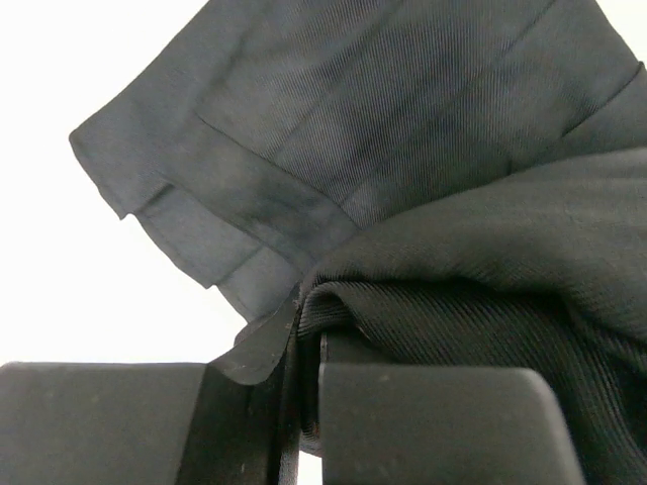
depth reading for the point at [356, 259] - 4.0 inches
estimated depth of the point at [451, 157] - 7.0 inches
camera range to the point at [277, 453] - 2.6 inches
